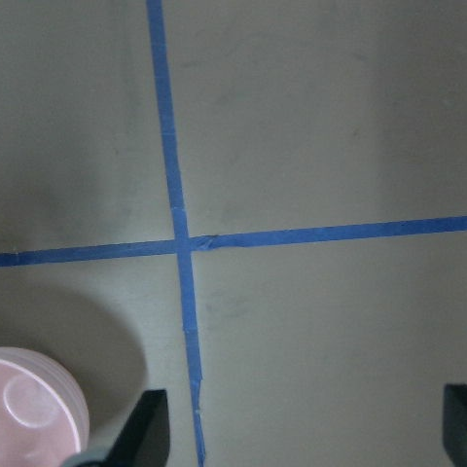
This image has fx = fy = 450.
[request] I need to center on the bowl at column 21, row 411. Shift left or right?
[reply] Left.
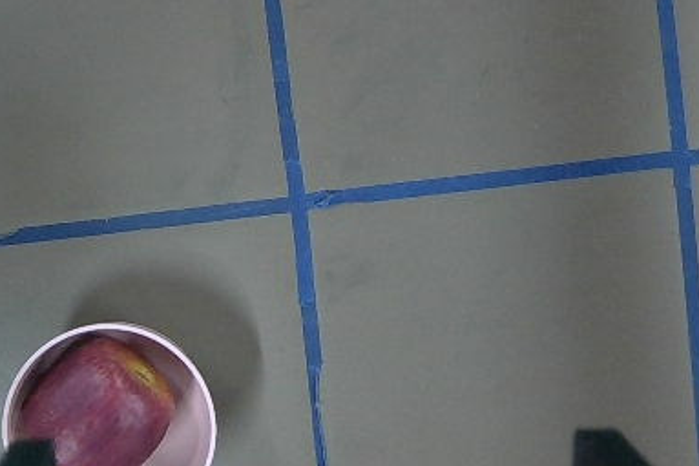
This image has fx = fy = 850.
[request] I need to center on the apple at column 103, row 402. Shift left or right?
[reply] Left.
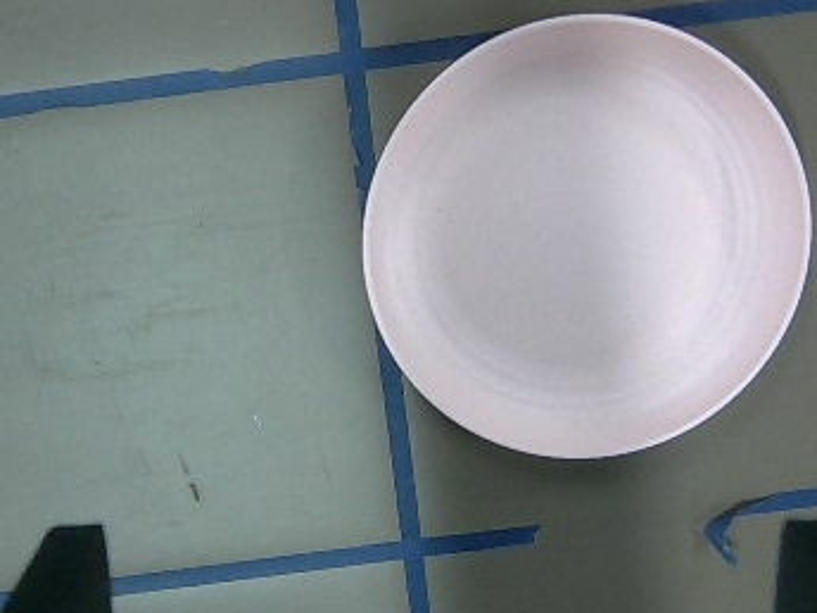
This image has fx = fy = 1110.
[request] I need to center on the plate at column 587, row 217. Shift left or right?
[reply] Right.
